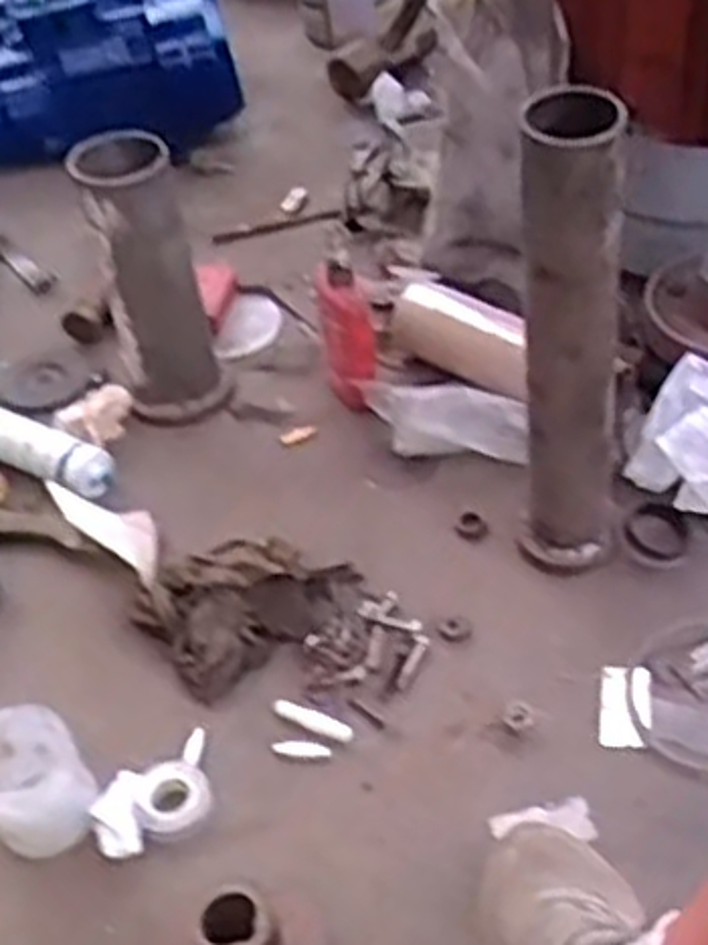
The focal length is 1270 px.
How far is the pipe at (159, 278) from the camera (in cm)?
132.8
